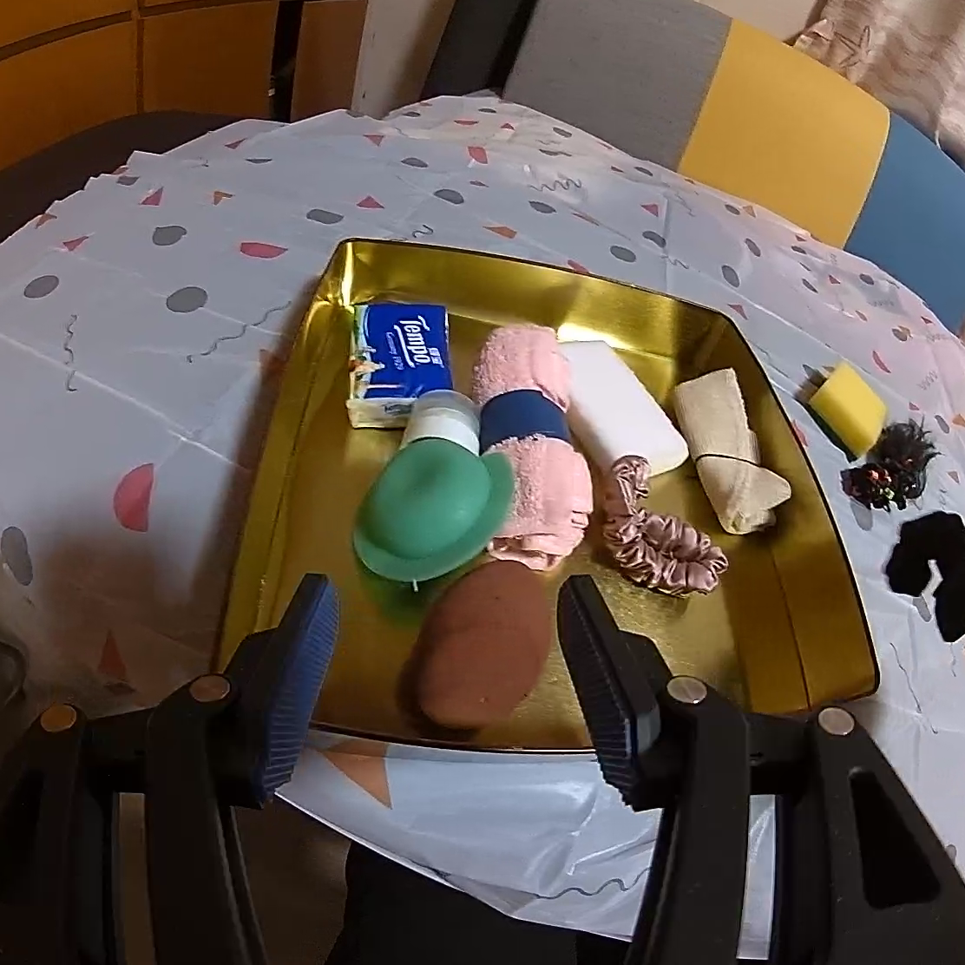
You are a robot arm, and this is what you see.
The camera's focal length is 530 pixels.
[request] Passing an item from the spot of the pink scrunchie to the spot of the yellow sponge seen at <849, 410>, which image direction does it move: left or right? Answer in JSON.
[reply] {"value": "right"}
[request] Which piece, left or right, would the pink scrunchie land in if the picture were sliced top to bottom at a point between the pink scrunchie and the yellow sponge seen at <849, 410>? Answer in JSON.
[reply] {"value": "left"}
